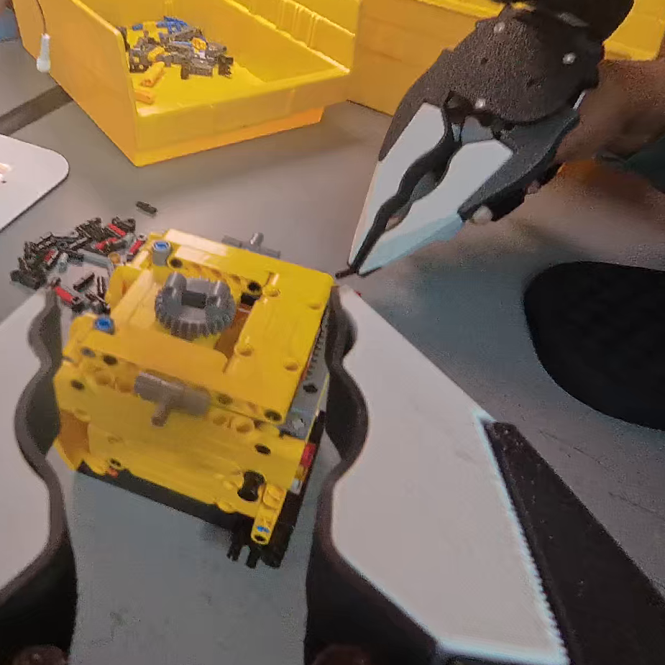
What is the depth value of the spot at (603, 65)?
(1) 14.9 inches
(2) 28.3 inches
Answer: 1
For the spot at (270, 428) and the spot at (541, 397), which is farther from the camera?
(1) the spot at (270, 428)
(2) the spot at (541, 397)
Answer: 2
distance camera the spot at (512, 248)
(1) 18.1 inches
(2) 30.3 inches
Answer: 1
